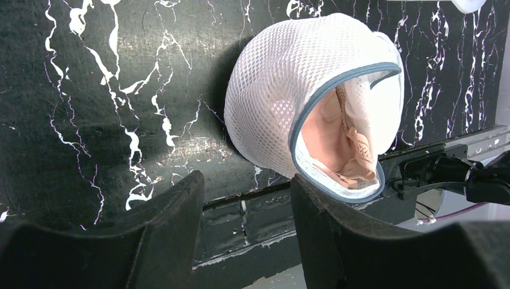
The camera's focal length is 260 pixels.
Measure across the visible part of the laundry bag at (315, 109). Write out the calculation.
True size ≈ 14.4 cm
Edges: (288, 177), (353, 18)
Size in the image = √((353 - 288)² + (177 - 18)²) = 172 px
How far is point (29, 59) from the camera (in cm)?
20.1
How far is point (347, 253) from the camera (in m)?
0.063
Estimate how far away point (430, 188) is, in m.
0.473
